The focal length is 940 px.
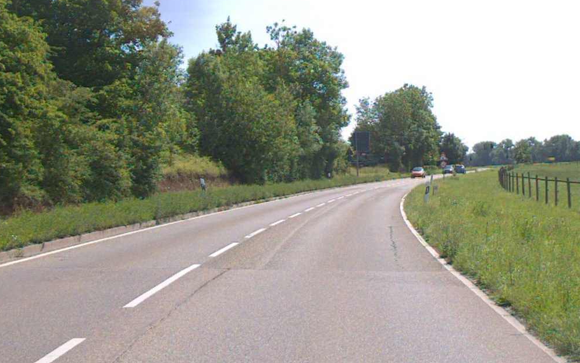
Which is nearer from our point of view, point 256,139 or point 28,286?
point 28,286

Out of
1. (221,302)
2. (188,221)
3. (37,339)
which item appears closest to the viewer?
(37,339)

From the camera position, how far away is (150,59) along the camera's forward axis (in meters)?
40.8

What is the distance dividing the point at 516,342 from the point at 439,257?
7.65 m

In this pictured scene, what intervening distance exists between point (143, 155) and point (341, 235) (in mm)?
19935

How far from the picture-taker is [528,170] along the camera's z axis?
46.3 metres

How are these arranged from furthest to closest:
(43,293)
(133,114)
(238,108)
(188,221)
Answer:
1. (238,108)
2. (133,114)
3. (188,221)
4. (43,293)

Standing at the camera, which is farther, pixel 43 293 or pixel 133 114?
pixel 133 114

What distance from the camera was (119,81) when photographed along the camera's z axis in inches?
1541

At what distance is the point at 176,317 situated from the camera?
377 inches

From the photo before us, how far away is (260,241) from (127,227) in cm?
567

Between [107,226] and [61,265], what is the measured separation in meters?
7.49

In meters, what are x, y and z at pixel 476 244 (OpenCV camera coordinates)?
(3.00, 0.96, 14.97)

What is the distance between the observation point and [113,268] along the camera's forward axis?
14.0 meters

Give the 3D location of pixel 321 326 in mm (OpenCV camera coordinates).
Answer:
(304, 1313, 8940)

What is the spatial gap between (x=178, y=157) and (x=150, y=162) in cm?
1504

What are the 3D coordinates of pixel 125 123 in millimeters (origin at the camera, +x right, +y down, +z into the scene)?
(-6590, -2234, 37896)

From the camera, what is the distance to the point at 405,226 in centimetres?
2408

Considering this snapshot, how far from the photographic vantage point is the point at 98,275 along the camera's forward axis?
43.4ft

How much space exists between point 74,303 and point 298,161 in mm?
68016

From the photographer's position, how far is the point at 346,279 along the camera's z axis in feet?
41.9

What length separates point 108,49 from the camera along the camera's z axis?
39771mm

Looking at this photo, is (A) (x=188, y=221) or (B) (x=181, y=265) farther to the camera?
(A) (x=188, y=221)
